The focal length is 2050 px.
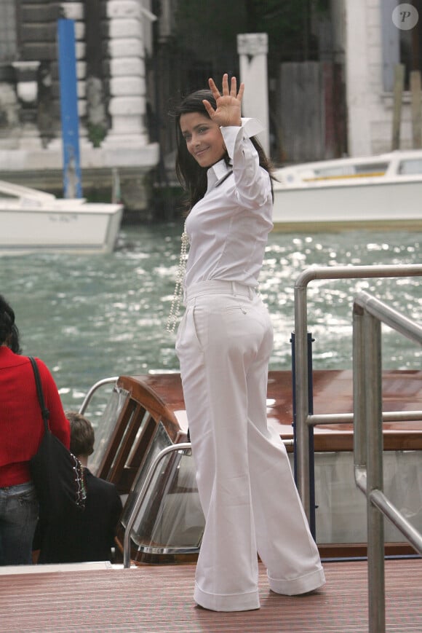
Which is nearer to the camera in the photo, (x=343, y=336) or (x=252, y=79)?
(x=343, y=336)

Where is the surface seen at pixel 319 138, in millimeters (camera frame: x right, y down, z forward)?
(2571, -4213, 48366)

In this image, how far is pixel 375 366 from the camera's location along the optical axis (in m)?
4.37

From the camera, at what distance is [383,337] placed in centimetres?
2649

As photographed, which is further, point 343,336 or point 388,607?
point 343,336

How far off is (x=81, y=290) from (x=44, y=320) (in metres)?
4.00

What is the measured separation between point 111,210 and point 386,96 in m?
12.1

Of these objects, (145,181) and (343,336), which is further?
(145,181)

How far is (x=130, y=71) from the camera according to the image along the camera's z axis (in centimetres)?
4366

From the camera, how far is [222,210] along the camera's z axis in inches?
211

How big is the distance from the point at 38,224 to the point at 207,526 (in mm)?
32189

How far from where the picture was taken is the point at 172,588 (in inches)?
236

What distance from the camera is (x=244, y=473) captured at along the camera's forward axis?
542 cm

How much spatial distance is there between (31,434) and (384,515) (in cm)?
266

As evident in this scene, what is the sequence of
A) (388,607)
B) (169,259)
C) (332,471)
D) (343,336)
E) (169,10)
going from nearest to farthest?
(388,607) → (332,471) → (343,336) → (169,259) → (169,10)

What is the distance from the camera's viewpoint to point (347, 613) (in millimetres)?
5433

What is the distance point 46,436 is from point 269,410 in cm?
120

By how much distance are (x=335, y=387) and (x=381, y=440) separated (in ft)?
12.7

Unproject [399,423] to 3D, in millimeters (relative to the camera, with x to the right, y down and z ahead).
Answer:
(657, 372, 7118)

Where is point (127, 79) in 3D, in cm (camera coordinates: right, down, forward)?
(-178, -504, 4364)

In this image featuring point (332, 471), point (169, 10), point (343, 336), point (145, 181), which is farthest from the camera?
point (169, 10)

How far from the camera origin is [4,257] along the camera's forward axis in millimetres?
38163

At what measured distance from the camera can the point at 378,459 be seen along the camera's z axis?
443 centimetres
